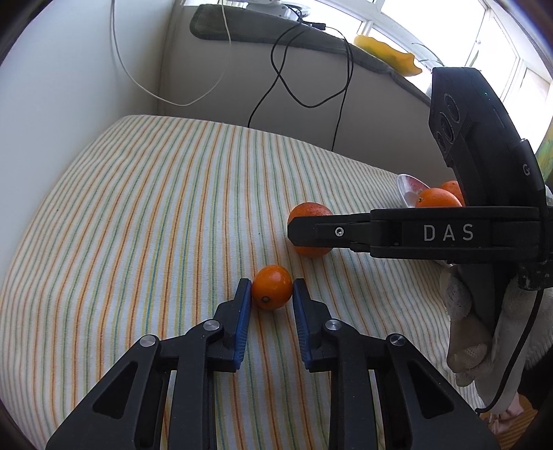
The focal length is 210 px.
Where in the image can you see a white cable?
(187, 104)

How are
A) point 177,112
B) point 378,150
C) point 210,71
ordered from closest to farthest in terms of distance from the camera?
point 210,71 → point 177,112 → point 378,150

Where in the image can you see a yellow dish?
[387, 52]

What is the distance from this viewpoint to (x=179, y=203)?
148 mm

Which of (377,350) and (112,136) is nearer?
(377,350)

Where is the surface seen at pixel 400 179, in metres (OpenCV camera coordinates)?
(0.173, -0.068, 0.243)

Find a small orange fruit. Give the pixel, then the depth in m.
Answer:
[271,286], 0.109 m

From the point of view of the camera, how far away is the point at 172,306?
102mm

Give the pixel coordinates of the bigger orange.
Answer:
[311,209]

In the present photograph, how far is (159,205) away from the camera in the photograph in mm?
141

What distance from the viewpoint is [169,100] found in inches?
13.58

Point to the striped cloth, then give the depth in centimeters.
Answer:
(156,208), 13.9 centimeters

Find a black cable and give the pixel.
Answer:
(311,107)

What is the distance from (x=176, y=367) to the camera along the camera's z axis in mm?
63

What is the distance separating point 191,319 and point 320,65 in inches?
17.79

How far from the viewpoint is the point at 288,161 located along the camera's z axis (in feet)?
0.751

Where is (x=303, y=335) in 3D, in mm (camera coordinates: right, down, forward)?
(13, 43, 78)

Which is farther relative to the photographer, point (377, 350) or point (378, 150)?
point (378, 150)

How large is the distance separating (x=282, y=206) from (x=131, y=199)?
4.92 inches

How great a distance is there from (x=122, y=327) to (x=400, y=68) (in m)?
0.617

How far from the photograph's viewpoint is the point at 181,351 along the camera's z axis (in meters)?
0.062

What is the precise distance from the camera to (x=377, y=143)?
46.9 centimetres

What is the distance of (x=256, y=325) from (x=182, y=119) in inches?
10.06
